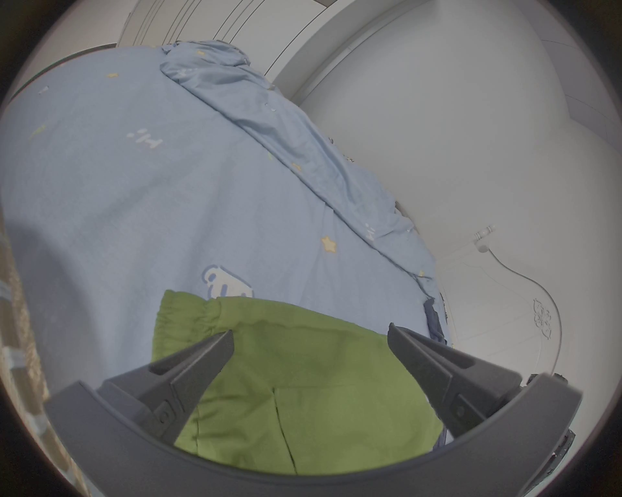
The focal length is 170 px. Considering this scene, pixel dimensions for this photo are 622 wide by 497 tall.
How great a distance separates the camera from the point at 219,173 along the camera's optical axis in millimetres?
199

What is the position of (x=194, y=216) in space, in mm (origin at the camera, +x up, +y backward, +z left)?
(33, -152, 121)

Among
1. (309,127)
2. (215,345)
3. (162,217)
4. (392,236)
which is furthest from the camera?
(392,236)

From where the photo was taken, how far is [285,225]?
0.24 m

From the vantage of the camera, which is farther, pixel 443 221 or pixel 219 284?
pixel 443 221

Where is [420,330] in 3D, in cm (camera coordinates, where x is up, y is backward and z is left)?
(-25.6, -43.5, -34.4)

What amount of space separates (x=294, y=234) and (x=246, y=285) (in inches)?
4.42

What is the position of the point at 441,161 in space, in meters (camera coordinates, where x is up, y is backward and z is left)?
(0.723, -1.076, -1.083)

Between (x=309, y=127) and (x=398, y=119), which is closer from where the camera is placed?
(x=309, y=127)

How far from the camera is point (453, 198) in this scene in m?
1.24

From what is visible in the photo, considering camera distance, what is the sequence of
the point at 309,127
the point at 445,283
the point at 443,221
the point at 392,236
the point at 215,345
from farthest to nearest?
the point at 443,221
the point at 445,283
the point at 392,236
the point at 309,127
the point at 215,345

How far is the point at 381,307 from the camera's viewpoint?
325 millimetres

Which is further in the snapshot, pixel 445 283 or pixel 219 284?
pixel 445 283

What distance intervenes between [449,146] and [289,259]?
159.7 cm

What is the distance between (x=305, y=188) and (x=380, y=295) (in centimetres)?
28.0

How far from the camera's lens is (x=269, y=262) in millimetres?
193

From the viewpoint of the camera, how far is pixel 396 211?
0.68 m

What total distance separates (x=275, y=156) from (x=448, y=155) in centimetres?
150.1

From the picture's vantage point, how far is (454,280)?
0.90m

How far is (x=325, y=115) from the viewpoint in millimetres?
1047

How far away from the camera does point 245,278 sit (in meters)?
0.16

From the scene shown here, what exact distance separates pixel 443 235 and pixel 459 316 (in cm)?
69.3

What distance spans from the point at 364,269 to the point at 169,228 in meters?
0.34
